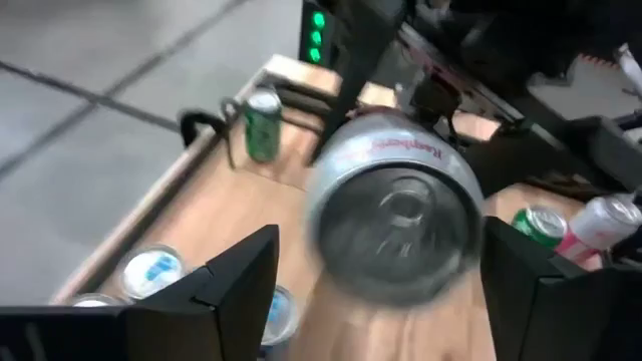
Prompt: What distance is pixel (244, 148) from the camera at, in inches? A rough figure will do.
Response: approximately 25 inches

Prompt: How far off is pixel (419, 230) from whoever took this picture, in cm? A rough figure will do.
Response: approximately 11 centimetres

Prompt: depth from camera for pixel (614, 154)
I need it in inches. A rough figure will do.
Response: approximately 5 inches

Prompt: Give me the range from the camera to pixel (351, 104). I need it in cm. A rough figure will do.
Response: approximately 16 centimetres

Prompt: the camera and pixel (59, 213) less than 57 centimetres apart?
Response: no

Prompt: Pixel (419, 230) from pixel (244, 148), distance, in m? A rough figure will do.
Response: approximately 0.56 metres

